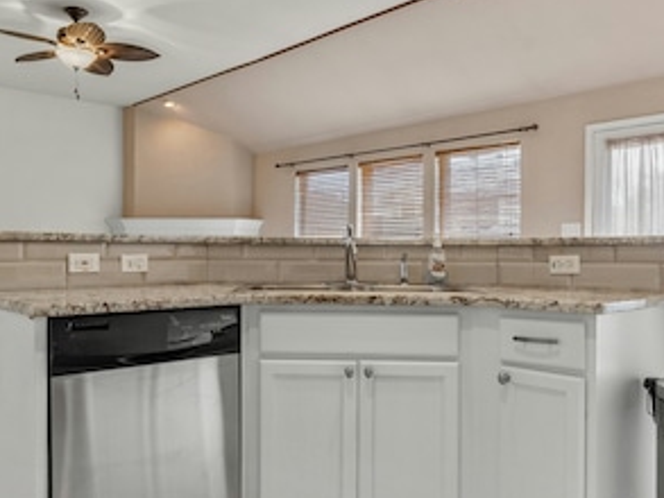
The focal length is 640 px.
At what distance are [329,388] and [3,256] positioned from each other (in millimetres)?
1147

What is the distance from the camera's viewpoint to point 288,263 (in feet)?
8.75

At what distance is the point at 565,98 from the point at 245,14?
283 cm

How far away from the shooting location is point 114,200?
8040mm

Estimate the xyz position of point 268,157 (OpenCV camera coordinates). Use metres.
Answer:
(-0.89, -1.26, 8.64)

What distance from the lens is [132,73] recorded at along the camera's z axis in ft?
21.4

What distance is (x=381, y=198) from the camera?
24.3ft

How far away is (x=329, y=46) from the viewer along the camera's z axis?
232 inches

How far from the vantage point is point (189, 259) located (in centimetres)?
256

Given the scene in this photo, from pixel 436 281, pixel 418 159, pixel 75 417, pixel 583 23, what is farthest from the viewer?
pixel 418 159

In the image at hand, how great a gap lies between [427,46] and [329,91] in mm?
1485

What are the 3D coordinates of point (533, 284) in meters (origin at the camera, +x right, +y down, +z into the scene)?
(0.75, 0.13, 2.46)

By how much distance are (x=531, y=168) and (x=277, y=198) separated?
364cm

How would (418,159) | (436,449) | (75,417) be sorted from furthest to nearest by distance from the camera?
(418,159) > (436,449) > (75,417)

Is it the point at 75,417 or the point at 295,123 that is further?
the point at 295,123

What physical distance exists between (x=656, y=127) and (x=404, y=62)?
2.12m

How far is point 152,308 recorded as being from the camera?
1.78 metres

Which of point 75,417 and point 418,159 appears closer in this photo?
point 75,417

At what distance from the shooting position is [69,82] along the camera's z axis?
22.7ft

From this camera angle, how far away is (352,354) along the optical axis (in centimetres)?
203

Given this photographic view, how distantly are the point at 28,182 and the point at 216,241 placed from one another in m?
5.59

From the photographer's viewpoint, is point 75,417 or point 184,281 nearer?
point 75,417

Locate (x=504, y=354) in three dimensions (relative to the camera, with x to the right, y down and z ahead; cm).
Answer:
(51, 32, 195)
